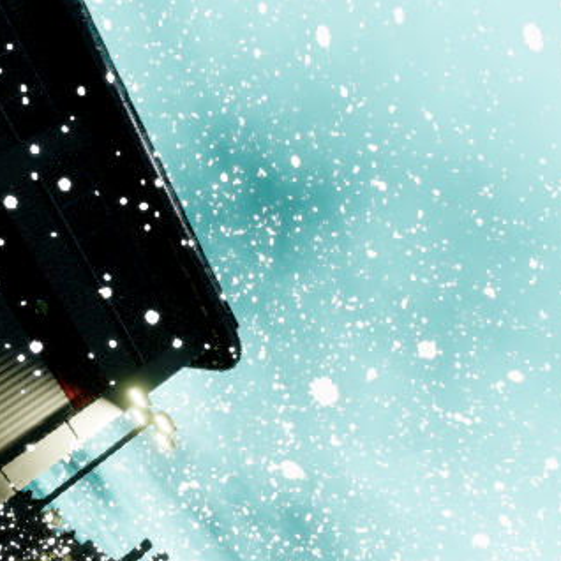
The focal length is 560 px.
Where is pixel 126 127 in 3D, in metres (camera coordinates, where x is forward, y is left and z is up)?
(18.06, 4.96, 4.62)

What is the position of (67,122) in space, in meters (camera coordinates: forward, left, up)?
(17.95, 6.81, 4.86)

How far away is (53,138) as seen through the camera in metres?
17.6

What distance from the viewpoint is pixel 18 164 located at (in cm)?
1680

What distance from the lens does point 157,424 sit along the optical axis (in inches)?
722

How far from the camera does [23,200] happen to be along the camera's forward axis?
17.0m

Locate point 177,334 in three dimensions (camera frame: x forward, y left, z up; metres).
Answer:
(20.21, 3.88, -2.01)

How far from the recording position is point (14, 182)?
16.7 meters

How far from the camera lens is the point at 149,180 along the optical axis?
18.5m

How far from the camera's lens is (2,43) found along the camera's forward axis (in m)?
17.2

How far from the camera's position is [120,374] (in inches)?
733

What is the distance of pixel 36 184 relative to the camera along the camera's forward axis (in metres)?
17.3
